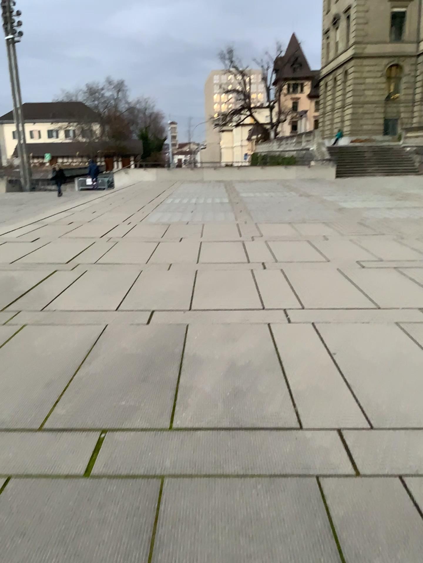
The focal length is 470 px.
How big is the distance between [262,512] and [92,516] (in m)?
0.73

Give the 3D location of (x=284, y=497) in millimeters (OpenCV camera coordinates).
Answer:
(333, 1005, 2115)

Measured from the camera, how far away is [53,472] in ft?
7.48

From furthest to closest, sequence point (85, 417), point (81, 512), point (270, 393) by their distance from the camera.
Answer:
point (270, 393), point (85, 417), point (81, 512)

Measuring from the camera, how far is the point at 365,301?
189 inches

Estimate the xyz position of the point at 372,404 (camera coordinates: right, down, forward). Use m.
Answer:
(1.00, 0.80, 2.88)

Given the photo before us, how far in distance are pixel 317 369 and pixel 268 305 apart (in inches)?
57.9

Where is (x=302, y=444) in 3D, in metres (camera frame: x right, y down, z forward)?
(0.49, 0.91, 2.50)

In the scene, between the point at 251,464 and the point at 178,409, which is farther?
the point at 178,409

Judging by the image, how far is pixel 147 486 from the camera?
86.2 inches

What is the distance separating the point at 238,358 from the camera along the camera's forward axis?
11.7 ft

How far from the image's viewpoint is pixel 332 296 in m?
4.96

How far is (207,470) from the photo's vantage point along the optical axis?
7.54 feet

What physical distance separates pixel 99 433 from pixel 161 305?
2.21 metres

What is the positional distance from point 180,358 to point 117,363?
48 centimetres

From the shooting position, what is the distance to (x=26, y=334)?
4039mm

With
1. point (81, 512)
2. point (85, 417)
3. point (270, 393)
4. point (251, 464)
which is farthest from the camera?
point (270, 393)

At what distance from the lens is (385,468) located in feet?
7.54

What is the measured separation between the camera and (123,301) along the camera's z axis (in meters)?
4.87

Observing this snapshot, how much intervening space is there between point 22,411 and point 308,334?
2.35 meters

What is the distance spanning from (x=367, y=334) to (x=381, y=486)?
1979 mm

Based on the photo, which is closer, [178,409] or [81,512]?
[81,512]
